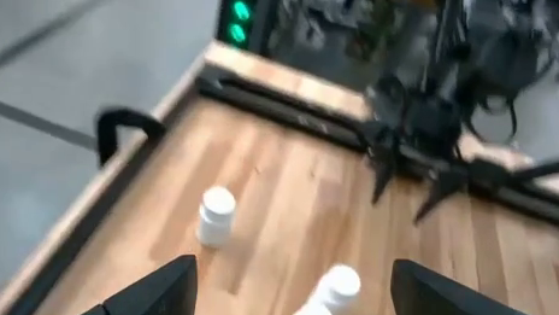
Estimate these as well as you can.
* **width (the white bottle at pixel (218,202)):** 0.04 m
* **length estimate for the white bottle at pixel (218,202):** 0.08 m
